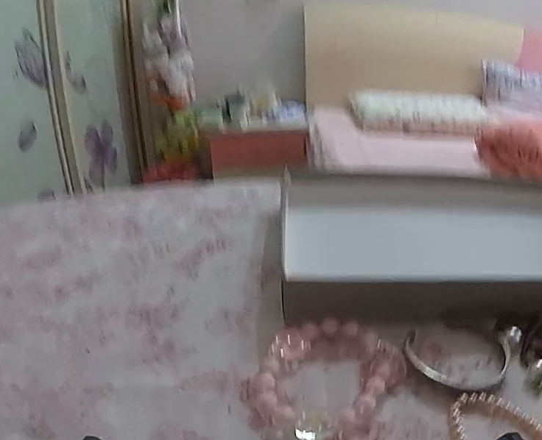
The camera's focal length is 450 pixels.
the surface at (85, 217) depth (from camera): 18.5 inches
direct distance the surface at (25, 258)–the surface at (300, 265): 10.5 inches
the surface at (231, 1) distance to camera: 83.5 inches
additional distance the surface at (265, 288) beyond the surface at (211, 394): 3.6 inches
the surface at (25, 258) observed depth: 15.5 inches
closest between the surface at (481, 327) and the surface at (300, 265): the surface at (481, 327)
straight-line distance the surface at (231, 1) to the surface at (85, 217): 78.6 inches
